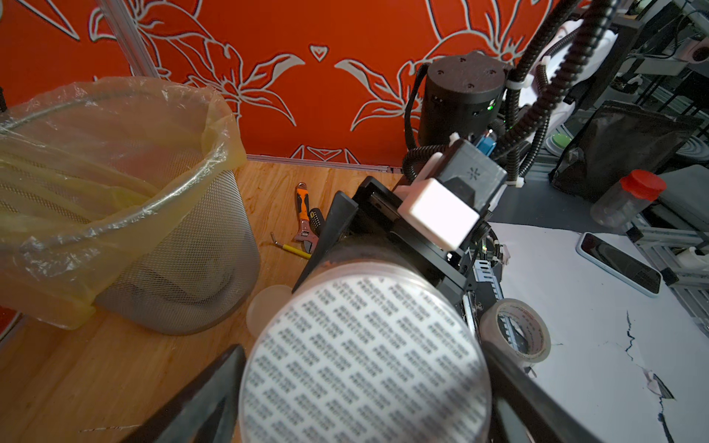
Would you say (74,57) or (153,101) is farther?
(74,57)

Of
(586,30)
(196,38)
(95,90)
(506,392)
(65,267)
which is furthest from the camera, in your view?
(196,38)

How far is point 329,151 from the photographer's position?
2.584 ft

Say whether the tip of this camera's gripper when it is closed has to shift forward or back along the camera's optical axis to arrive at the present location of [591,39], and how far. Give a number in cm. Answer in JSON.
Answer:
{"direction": "forward", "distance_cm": 2.8}

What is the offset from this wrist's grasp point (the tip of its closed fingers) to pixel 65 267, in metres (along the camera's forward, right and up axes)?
(0.110, -0.243, 0.009)

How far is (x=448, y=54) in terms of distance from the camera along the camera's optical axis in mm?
576

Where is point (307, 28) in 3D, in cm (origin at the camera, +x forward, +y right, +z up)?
(56.1, -11.5, 39.3)

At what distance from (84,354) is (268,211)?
370 mm

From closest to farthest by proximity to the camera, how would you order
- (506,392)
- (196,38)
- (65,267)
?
(506,392), (65,267), (196,38)

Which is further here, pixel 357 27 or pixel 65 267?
pixel 357 27

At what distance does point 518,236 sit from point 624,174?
0.30 m

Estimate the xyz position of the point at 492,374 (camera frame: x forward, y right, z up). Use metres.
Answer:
(0.077, 0.041, -0.046)

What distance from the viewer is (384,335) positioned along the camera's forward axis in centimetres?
7.5

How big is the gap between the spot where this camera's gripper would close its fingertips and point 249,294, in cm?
43.7

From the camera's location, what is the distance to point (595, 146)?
0.61 meters

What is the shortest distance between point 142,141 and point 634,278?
96.4 centimetres

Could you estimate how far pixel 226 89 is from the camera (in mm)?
672

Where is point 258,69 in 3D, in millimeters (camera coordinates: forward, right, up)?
(630, -254, 344)

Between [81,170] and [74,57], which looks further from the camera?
[74,57]

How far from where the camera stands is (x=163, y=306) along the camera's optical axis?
0.37 metres

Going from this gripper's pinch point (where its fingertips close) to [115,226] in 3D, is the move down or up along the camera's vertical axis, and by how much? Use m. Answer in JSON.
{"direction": "up", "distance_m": 0.041}

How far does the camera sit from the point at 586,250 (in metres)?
0.57

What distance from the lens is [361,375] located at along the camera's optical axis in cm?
7.6

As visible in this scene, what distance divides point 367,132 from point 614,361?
69.5cm

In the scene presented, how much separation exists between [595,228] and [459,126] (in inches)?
26.37

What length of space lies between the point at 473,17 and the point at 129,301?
76.5 cm

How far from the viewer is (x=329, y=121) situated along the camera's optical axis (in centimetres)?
71.7
